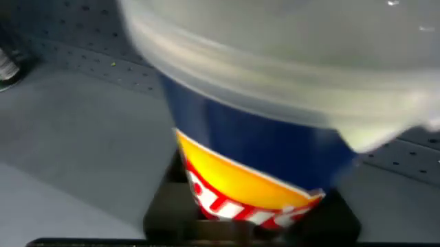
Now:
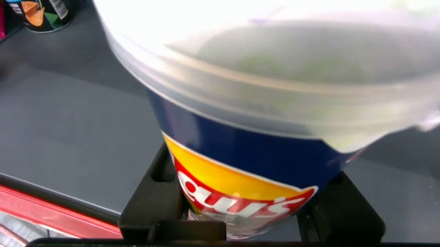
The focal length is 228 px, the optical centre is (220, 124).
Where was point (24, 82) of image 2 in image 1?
out of view
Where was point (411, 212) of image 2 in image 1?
out of view
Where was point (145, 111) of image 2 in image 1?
[54, 214]
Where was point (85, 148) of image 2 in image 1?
out of view
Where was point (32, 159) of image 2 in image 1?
out of view
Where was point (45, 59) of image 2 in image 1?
out of view
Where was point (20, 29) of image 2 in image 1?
out of view
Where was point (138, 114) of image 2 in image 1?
[44, 218]
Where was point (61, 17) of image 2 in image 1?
[7, 77]
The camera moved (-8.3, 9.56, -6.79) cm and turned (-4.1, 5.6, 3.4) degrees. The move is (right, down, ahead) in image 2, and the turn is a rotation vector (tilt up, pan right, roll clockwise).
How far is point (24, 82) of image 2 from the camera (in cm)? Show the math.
Same point in image 1: out of view, so can't triangulate
Depth ≈ 28.7 cm
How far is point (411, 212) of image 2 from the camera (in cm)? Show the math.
Same point in image 1: out of view, so can't triangulate
Depth ≈ 22.7 cm
